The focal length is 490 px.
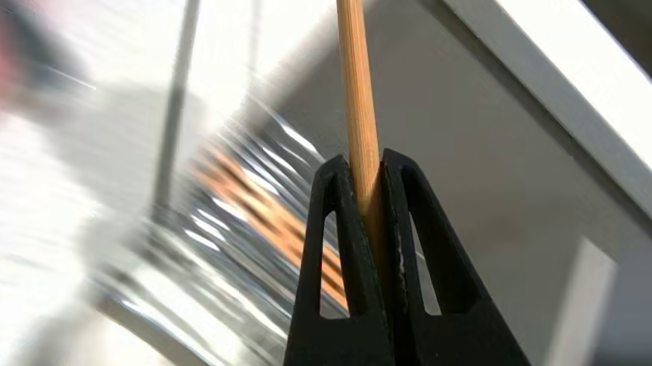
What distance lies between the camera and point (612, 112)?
0.419 metres

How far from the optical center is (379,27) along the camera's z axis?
20.43 inches

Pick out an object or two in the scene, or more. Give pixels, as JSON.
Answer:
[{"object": "single wooden chopstick", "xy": [352, 53]}, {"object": "rack", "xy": [246, 201]}]

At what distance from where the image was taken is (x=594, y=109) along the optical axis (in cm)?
41.3

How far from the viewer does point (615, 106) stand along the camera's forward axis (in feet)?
1.387
